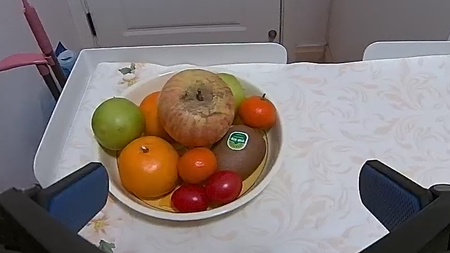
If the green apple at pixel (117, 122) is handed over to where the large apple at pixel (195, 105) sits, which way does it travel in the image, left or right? right
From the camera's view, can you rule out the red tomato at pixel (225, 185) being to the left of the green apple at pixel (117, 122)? yes
